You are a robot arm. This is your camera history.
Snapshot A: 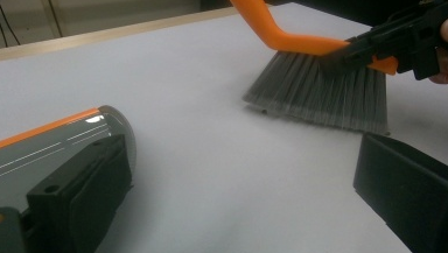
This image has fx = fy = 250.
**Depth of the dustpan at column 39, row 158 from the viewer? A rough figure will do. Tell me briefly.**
194 millimeters, roughly.

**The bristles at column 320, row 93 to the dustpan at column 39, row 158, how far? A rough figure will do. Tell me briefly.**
Estimated: 249 millimeters.

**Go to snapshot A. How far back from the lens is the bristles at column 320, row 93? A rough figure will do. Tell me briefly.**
Approximately 246 millimeters.

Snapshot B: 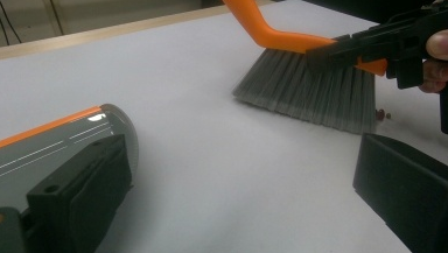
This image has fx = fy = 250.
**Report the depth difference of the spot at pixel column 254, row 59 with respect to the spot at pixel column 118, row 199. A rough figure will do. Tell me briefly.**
It's 288 millimeters deeper.

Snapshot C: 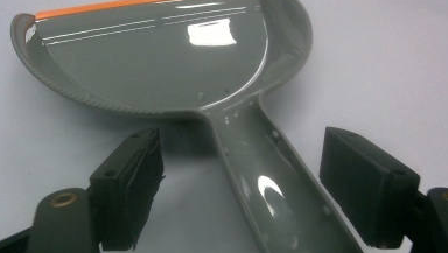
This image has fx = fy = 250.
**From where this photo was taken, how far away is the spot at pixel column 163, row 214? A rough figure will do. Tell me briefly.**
Close to 116 millimeters.

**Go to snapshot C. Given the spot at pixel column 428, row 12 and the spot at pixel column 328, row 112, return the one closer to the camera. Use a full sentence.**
The spot at pixel column 328, row 112 is the nearer one.

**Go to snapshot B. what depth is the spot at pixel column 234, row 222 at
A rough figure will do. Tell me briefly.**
Depth: 170 millimeters.

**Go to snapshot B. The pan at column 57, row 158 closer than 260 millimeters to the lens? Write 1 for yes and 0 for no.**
1

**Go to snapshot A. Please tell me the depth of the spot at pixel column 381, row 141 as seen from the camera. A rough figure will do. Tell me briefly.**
I'd say 79 millimeters.

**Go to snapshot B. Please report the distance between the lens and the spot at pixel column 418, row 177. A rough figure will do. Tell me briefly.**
Depth: 69 millimeters.

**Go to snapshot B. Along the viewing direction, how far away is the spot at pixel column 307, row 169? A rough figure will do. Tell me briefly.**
Depth: 210 millimeters.

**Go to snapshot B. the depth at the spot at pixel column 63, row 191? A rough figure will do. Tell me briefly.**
Close to 54 millimeters.

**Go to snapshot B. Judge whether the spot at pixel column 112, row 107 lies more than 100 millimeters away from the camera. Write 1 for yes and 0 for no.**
1

